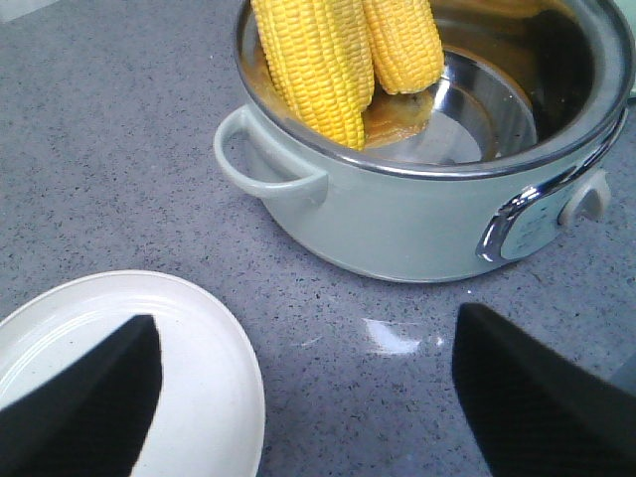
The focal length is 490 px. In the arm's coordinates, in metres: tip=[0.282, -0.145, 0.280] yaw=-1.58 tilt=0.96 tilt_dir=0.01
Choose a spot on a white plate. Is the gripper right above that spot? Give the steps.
White plate: pixel (206, 431)
Going straight down, the gripper lands at: (312, 458)
Gap right in the picture ≈ -0.064 m
Gap up in the picture ≈ 0.014 m
Picture right, in the arm's axes = (cos(yaw), sin(yaw)) = (cos(-1.58), sin(-1.58)) = (-0.009, -1.000)
Picture up, in the arm's axes = (-sin(yaw), cos(yaw)) = (1.000, -0.009)
Move = gap right × picture right + gap up × picture up = -0.064 × (-0.009, -1.000) + 0.014 × (1.000, -0.009) = (0.015, 0.064) m
Target = tip + move = (0.282, -0.145) + (0.015, 0.064) = (0.297, -0.081) m
Distance to move = √(0.015² + 0.064²) = 0.066 m
Lined up (within 0.02 m)? 0.066 ≥ 0.02, so no
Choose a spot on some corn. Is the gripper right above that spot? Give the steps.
Corn: pixel (407, 52)
Going straight down, the gripper lands at: (312, 458)
Gap right in the picture ≈ 0.070 m
Gap up in the picture ≈ 0.247 m
Picture right, in the arm's axes = (cos(yaw), sin(yaw)) = (cos(-1.58), sin(-1.58)) = (-0.009, -1.000)
Picture up, in the arm's axes = (-sin(yaw), cos(yaw)) = (1.000, -0.009)
Move = gap right × picture right + gap up × picture up = 0.070 × (-0.009, -1.000) + 0.247 × (1.000, -0.009) = (0.246, -0.072) m
Target = tip + move = (0.282, -0.145) + (0.246, -0.072) = (0.528, -0.217) m
Distance to move = √(0.246² + (-0.072)²) = 0.256 m
Lined up (within 0.02 m)? 0.256 ≥ 0.02, so no
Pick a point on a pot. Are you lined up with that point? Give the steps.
Pot: pixel (455, 201)
Going straight down, the gripper lands at: (312, 458)
Gap right in the picture ≈ 0.075 m
Gap up in the picture ≈ 0.105 m
Picture right, in the arm's axes = (cos(yaw), sin(yaw)) = (cos(-1.58), sin(-1.58)) = (-0.009, -1.000)
Picture up, in the arm's axes = (-sin(yaw), cos(yaw)) = (1.000, -0.009)
Move = gap right × picture right + gap up × picture up = 0.075 × (-0.009, -1.000) + 0.105 × (1.000, -0.009) = (0.104, -0.076) m
Target = tip + move = (0.282, -0.145) + (0.104, -0.076) = (0.386, -0.221) m
Distance to move = √(0.104² + (-0.076)²) = 0.129 m
Lined up (within 0.02 m)? 0.129 ≥ 0.02, so no
